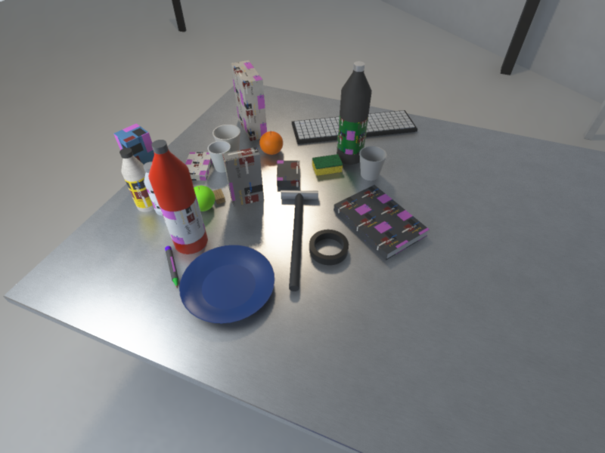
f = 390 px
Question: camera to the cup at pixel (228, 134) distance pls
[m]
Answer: 1.293

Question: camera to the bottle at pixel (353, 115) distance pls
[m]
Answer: 1.125

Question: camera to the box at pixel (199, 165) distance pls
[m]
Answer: 1.217

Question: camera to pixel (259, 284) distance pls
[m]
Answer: 0.927

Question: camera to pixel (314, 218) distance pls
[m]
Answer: 1.086

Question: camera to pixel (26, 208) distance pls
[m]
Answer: 2.031

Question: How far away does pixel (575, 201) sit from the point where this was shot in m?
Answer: 1.130

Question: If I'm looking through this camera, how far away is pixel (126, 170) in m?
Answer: 1.005

